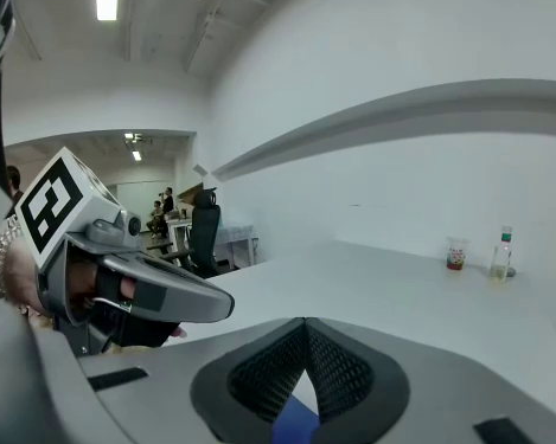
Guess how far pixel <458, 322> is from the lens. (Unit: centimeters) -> 24.8 centimeters.
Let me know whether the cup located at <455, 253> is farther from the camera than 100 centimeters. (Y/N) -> N.
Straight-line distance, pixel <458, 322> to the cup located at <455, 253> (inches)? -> 14.7 inches.
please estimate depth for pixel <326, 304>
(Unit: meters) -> 0.434 meters.
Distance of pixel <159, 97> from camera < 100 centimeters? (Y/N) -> N.
